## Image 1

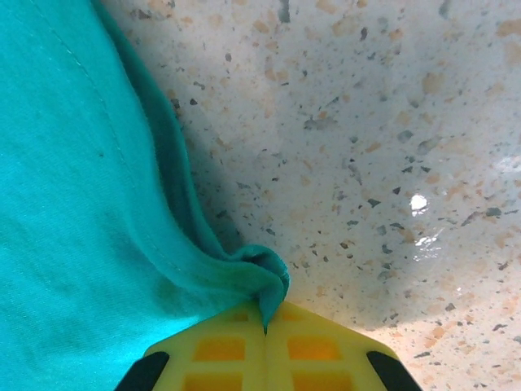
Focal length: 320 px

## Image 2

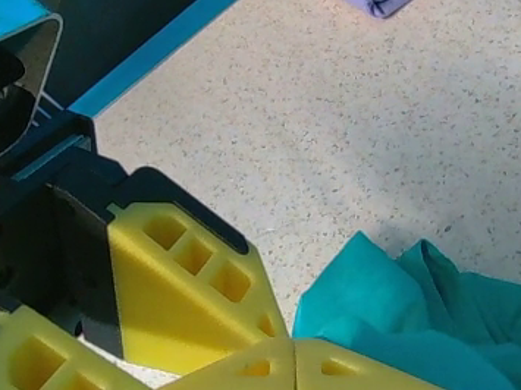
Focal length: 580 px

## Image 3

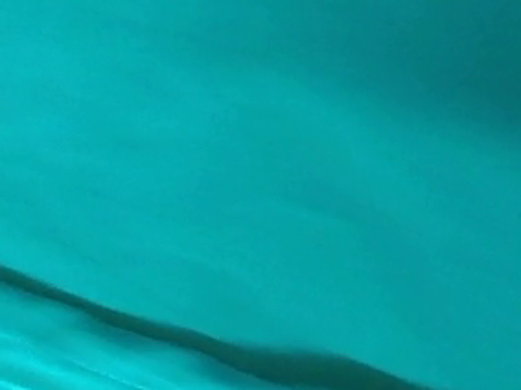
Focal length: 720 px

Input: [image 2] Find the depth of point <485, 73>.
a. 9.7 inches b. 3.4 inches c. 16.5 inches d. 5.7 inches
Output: c.
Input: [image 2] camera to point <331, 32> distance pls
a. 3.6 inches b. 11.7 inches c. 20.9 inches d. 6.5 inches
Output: c.
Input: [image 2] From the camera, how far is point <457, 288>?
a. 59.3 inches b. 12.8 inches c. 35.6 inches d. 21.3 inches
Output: b.
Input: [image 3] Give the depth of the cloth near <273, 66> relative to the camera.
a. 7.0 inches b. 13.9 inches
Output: a.
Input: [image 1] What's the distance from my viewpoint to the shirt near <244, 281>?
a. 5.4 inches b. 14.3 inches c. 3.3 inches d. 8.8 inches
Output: c.
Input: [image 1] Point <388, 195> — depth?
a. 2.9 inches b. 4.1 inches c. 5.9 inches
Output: a.
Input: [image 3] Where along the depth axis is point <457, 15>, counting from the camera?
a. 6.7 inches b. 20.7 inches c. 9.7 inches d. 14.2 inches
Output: a.
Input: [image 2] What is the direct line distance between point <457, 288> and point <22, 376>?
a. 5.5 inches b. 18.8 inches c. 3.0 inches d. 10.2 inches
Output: d.
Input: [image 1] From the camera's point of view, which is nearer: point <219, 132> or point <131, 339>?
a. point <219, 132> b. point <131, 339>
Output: a.
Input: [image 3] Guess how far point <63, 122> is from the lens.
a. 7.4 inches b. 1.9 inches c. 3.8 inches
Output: a.
